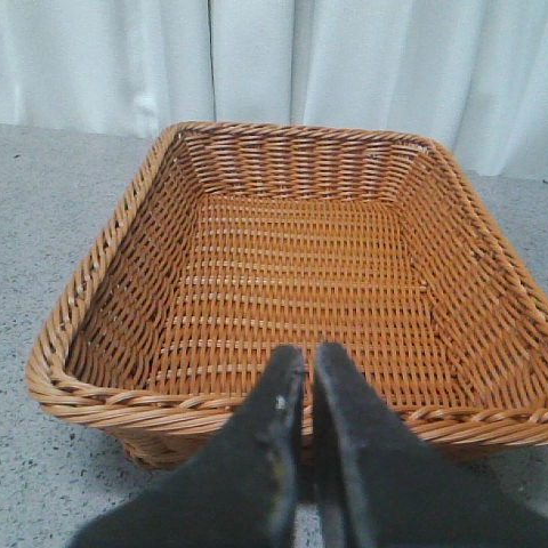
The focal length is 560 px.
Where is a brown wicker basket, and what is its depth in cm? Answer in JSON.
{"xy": [252, 239], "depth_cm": 43.0}
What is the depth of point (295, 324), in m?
0.344
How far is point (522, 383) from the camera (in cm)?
27.4
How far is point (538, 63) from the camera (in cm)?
55.4
